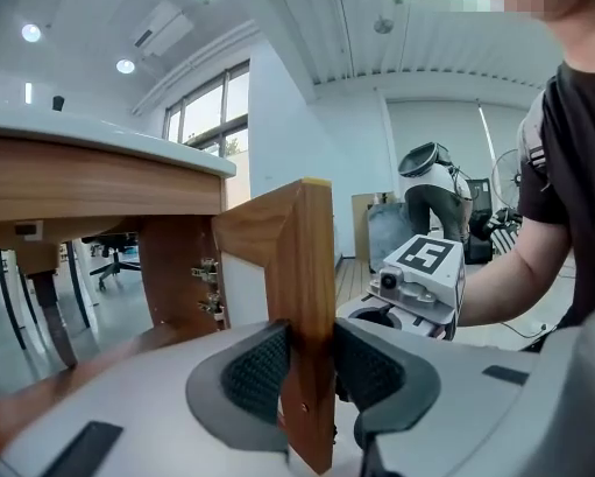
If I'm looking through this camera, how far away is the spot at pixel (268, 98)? That's 2744 mm.
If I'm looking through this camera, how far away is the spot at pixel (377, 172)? That's 2370 mm.
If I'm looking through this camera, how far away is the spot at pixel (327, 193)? That's 94 mm.
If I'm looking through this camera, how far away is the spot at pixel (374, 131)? That's 2297 mm.
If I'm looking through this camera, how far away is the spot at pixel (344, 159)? That's 2501 mm.
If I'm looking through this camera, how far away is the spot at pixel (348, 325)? That's 93 mm.
